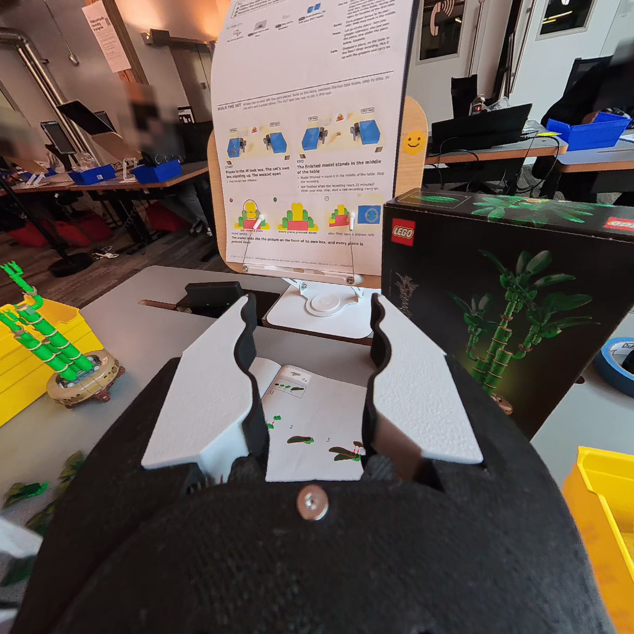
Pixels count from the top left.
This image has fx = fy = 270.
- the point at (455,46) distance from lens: 10.0 feet.
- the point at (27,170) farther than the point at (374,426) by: 8.3 feet.
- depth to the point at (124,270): 8.5 feet.
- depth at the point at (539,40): 8.8 feet.
